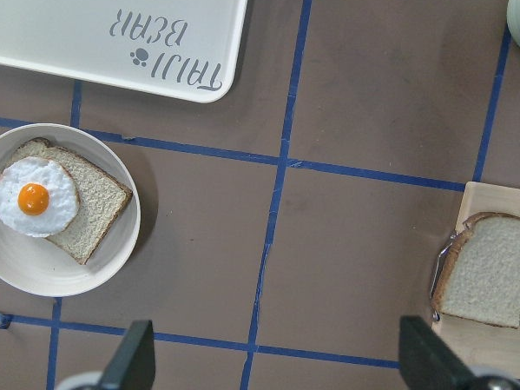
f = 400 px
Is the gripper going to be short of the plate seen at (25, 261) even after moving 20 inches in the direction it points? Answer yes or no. no
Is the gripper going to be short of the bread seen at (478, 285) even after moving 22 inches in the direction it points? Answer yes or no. no
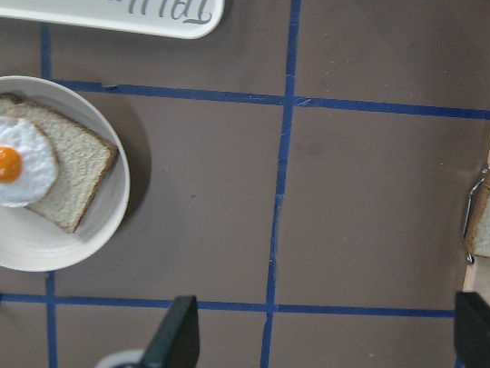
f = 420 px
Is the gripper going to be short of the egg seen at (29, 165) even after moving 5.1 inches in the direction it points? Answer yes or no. yes
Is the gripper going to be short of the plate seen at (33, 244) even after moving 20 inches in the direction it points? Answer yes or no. no
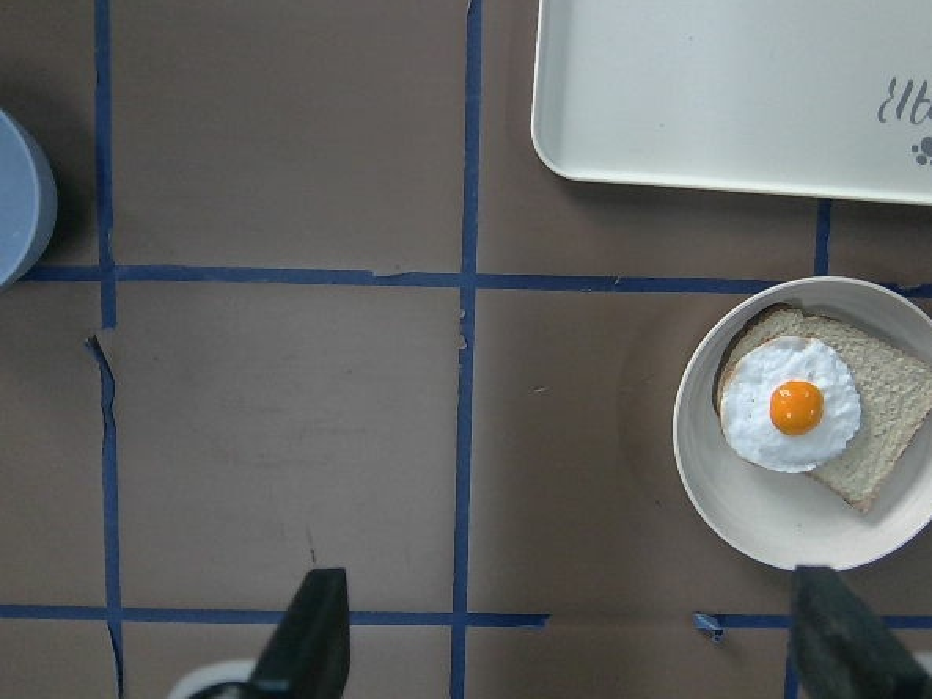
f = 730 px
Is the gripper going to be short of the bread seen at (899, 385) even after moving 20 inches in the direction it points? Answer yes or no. no
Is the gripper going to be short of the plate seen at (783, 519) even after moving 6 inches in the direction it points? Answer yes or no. yes
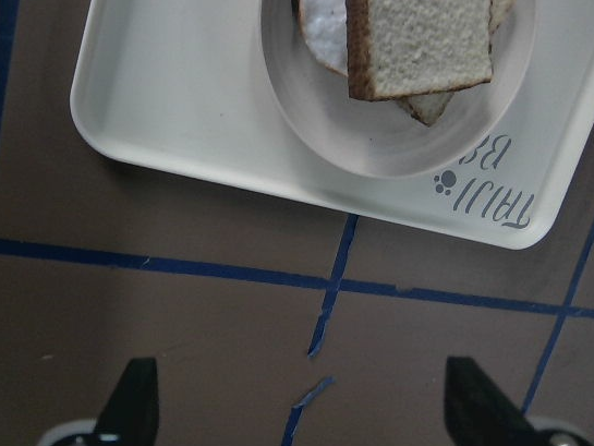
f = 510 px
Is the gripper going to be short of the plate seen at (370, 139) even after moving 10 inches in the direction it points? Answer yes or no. no
